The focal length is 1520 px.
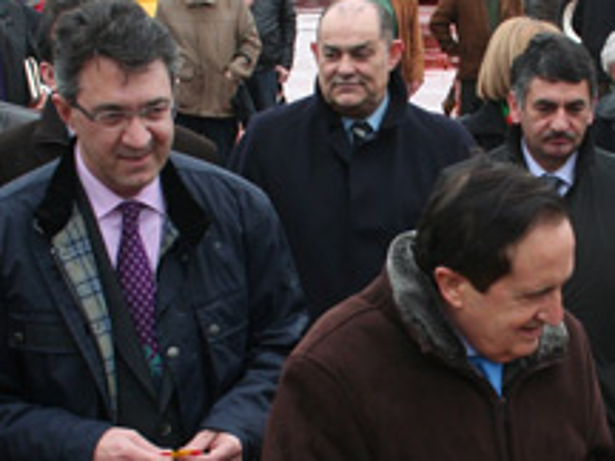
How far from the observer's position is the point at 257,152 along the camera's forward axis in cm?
500

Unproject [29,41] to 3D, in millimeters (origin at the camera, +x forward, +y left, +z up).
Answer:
(9227, 1592, 1094)

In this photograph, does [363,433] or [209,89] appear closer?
[363,433]

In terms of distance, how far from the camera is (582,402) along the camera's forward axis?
2.90 meters

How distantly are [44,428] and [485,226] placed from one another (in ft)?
3.56

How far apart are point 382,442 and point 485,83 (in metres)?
3.54

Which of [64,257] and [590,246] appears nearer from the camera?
[64,257]

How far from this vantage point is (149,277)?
3.41m

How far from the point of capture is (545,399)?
282 cm

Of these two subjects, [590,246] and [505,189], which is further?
[590,246]

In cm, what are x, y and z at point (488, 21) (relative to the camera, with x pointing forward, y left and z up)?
(1311, -156, 181)

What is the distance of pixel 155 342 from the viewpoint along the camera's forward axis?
11.0ft

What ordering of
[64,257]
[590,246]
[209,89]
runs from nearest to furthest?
[64,257]
[590,246]
[209,89]

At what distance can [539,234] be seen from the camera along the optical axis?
2.62 meters

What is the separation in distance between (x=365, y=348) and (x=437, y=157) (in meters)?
2.31

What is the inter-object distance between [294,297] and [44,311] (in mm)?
613

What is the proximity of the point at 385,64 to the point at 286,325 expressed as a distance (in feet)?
5.21

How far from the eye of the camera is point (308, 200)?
4.91m

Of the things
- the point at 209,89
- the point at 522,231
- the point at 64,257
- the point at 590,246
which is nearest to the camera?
the point at 522,231

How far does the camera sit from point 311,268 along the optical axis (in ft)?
16.1

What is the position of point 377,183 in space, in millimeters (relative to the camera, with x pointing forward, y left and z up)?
(4884, -224, 150)

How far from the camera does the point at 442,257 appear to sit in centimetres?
269

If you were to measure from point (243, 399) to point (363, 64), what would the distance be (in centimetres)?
181
